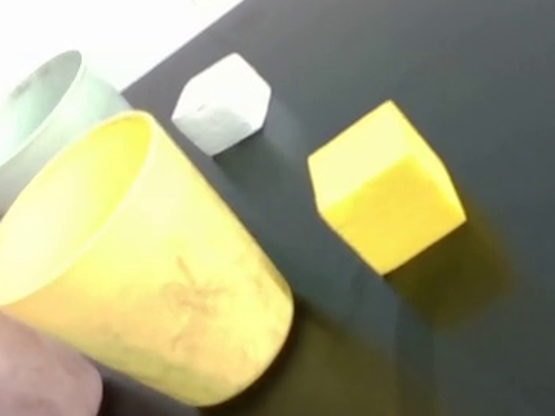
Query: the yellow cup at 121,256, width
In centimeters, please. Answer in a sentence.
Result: To fit around the yellow cup at 121,256, the fingers should spread 7 cm.
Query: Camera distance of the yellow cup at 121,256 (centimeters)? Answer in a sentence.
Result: The distance between the lens and the yellow cup at 121,256 is 27 cm.
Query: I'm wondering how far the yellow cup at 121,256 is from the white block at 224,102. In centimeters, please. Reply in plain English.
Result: Straight-line distance, the white block at 224,102 to the yellow cup at 121,256: 19 cm.
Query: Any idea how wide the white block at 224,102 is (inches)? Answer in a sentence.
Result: The white block at 224,102 is roughly 2 in across.
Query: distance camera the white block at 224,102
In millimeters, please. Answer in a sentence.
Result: The white block at 224,102 has a depth from the camera of 447 mm.
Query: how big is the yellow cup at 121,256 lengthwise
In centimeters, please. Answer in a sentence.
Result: The overall length of the yellow cup at 121,256 works out to 10 cm.
